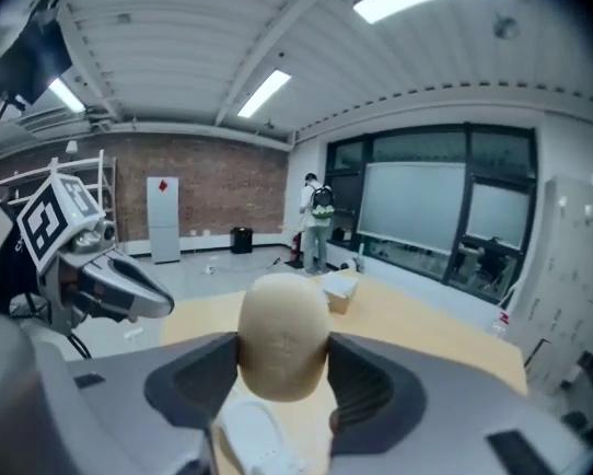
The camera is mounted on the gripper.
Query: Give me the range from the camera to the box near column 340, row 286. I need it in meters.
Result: 0.58 metres
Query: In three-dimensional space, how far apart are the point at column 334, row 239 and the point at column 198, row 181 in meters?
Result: 3.12 metres
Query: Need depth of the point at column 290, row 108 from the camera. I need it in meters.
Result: 2.57 metres
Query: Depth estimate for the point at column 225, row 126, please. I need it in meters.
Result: 2.96 metres
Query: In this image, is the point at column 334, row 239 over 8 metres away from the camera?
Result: no
